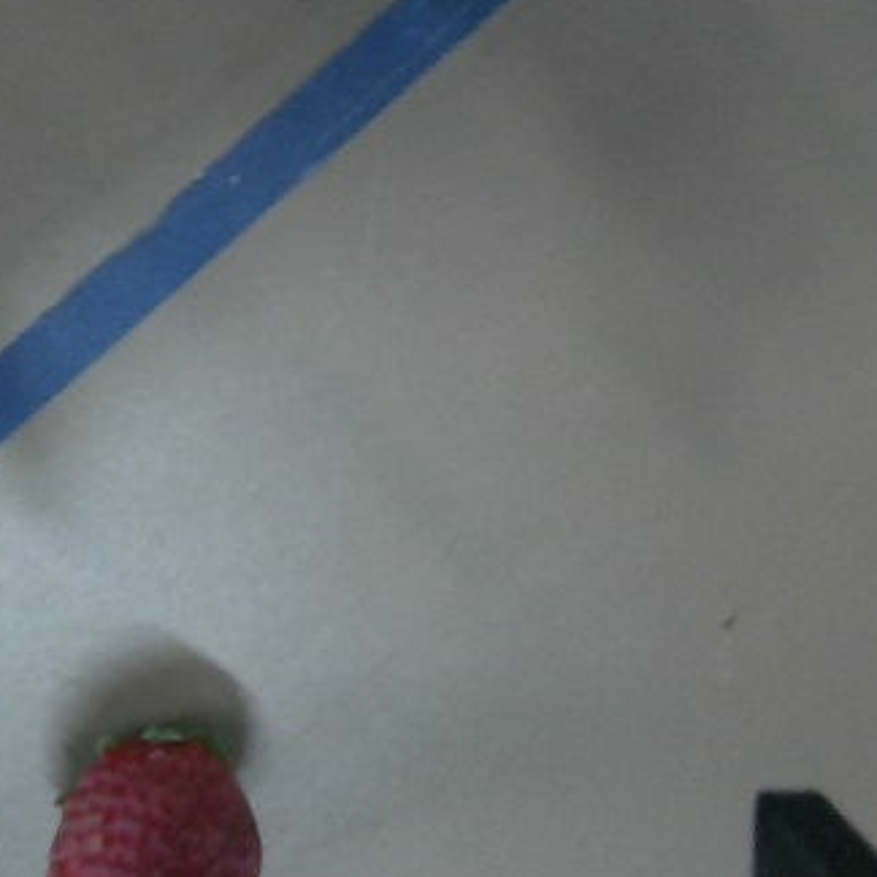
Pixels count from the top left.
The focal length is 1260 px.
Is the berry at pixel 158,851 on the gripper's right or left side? left
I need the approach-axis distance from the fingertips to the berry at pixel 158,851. about 1.2 centimeters
